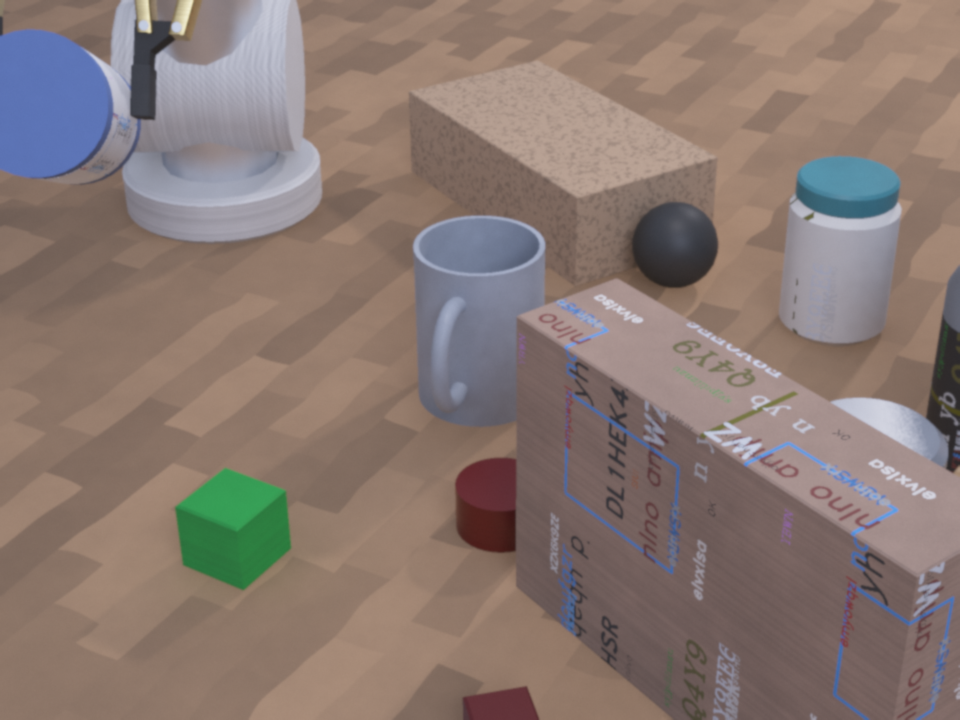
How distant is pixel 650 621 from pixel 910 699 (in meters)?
0.141

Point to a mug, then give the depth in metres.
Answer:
(473, 314), 0.881 metres

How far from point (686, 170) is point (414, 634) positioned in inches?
17.05

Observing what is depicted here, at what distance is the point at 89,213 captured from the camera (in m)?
1.165

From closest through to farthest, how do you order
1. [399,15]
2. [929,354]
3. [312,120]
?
[929,354] → [312,120] → [399,15]

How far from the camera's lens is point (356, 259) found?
1.099 m

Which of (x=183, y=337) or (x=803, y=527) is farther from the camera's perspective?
(x=183, y=337)

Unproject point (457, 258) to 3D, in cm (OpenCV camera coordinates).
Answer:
(-1.3, -6.0, 94.0)

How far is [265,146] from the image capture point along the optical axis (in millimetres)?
1114

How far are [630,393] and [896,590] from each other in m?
0.145

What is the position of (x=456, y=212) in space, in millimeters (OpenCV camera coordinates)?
(-17, -107, 1160)

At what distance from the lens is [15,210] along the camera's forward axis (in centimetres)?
117.1

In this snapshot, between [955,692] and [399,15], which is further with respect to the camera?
[399,15]

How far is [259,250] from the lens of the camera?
3.648ft

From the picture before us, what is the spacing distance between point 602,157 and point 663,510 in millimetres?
457

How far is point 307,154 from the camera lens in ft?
3.824

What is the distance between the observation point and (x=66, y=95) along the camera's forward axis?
674mm

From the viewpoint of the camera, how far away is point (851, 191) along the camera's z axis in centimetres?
94.2

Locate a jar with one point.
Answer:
[840,250]
